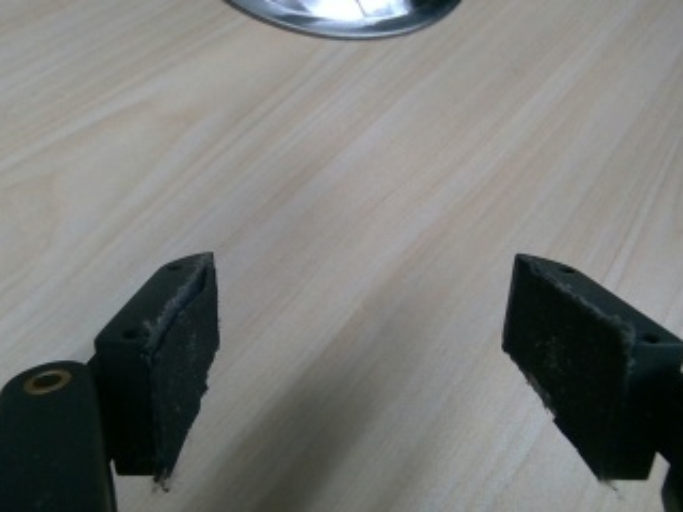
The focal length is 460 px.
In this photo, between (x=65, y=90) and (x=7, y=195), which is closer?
(x=7, y=195)

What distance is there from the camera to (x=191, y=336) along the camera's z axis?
78 mm

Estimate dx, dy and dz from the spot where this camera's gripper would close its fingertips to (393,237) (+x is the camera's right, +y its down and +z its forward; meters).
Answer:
(0.013, -0.014, 0.050)

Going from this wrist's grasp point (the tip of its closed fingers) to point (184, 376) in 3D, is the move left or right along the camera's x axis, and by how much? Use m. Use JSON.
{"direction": "left", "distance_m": 0.031}

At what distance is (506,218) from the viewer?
17.6 cm

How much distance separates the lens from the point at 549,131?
0.200 meters

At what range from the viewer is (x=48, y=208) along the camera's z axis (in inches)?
5.83

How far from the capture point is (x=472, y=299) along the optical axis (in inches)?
6.26

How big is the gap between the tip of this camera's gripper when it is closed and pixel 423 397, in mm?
50

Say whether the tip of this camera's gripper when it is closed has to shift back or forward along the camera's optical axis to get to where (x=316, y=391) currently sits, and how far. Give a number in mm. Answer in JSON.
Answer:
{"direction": "forward", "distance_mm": 24}

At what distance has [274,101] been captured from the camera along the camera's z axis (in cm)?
18.3

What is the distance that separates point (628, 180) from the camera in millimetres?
194

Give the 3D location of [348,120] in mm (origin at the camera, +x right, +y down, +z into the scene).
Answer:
(3, -54, 185)

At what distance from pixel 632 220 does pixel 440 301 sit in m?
0.091

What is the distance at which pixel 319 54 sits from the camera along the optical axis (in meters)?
0.198

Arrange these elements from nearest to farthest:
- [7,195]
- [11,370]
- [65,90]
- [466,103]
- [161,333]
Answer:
[161,333] < [11,370] < [7,195] < [65,90] < [466,103]

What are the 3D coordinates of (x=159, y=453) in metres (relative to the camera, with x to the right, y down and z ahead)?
(-0.027, 0.029, 0.067)

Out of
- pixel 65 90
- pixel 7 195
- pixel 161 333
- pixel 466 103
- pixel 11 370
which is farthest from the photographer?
pixel 466 103

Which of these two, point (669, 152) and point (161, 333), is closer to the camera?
point (161, 333)

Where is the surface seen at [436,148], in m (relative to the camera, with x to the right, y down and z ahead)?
(0.037, -0.043, 0.185)

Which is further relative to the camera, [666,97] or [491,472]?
[666,97]

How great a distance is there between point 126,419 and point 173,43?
6.68 inches

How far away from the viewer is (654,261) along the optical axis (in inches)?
7.01

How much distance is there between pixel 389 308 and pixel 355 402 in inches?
1.27

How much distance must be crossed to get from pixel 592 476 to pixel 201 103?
0.601 feet

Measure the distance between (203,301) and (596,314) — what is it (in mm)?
66

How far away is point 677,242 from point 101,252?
211mm
